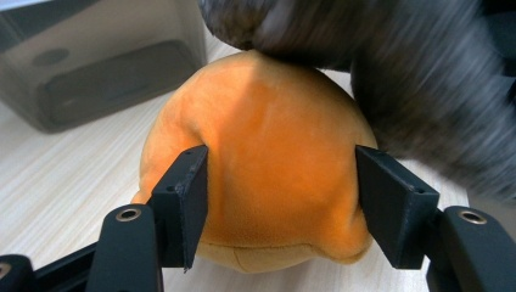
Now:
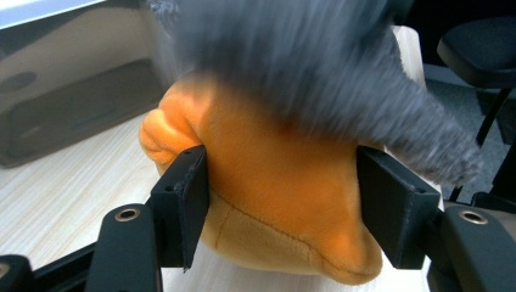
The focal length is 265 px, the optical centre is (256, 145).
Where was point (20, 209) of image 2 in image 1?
[65, 170]
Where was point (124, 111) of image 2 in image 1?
[158, 86]
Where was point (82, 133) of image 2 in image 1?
[118, 104]
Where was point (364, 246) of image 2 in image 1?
hidden
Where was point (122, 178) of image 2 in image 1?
hidden
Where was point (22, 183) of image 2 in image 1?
[65, 147]
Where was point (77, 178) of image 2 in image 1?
[116, 144]
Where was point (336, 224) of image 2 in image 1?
hidden
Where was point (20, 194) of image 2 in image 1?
[64, 156]
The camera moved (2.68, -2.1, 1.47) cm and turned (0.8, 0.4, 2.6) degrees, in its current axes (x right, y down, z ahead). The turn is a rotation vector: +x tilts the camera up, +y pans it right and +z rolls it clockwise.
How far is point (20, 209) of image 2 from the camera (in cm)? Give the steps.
Match in image 1: (65, 170)
Lens distortion: small
Corrected for the turn = (65, 170) rotated by (-0.8, -0.4, -2.6) degrees = (63, 183)
Shift in x = 63 - 20 = 43 px
Pixels from centre = 63 - 256 = -193 px
Depth = (focal length * move right - pixels from centre * move ahead) / shift = (265 * 2.68 - (-193) * 1.47) / 43 = (710.2 - (-283.71)) / 43 = 993.91 / 43 = 23.1 cm
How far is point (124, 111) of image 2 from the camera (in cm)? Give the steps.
Match in image 1: (158, 86)
Lens distortion: small
Corrected for the turn = (158, 86) rotated by (-0.8, -0.4, -2.6) degrees = (154, 94)
Shift in x = 154 - 124 = 30 px
Pixels from centre = 154 - 256 = -102 px
Depth = (focal length * move right - pixels from centre * move ahead) / shift = (265 * 2.68 - (-102) * 1.47) / 30 = (710.2 - (-149.94)) / 30 = 860.14 / 30 = 28.7 cm
